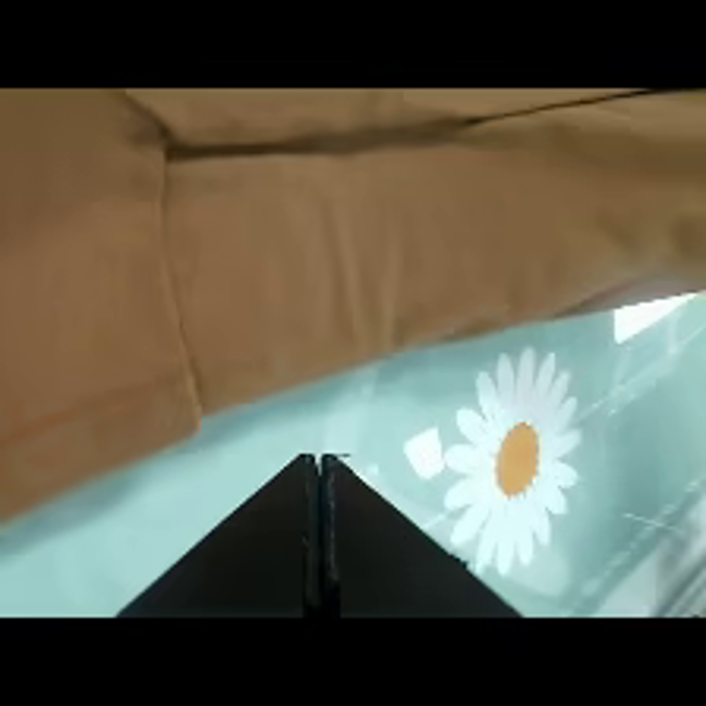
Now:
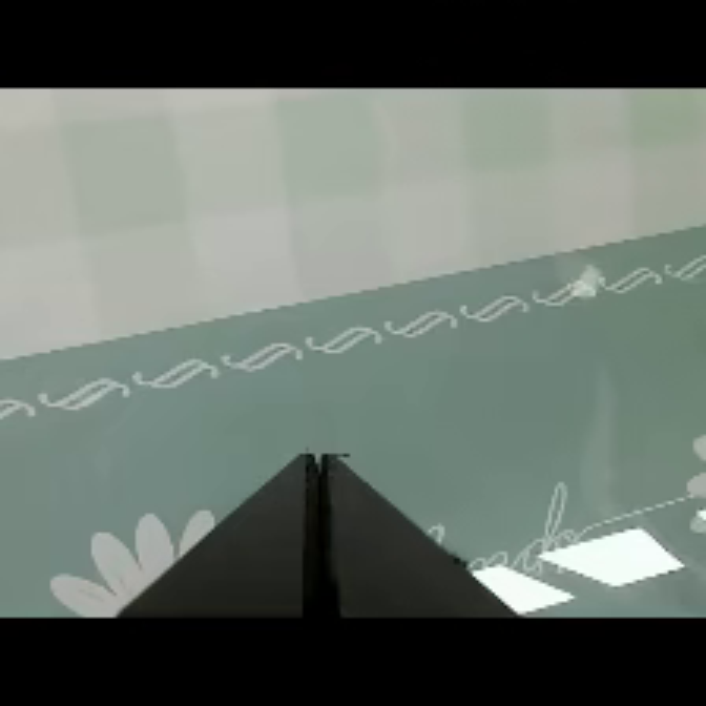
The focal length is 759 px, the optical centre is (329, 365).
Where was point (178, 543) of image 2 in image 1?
out of view
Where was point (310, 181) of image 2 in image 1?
out of view
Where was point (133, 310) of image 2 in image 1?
out of view
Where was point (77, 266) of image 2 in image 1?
out of view
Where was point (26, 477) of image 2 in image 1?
out of view
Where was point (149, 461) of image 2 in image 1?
out of view
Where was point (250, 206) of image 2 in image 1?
out of view
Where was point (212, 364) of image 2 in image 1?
out of view
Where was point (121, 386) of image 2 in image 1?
out of view
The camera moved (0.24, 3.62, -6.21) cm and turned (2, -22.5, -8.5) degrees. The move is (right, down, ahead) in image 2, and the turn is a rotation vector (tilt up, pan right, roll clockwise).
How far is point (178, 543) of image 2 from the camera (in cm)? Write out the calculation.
Same point in image 1: out of view, so can't triangulate
Depth ≈ 30.5 cm
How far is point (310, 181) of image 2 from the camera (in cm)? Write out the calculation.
Same point in image 1: out of view, so can't triangulate
Depth ≈ 29.6 cm
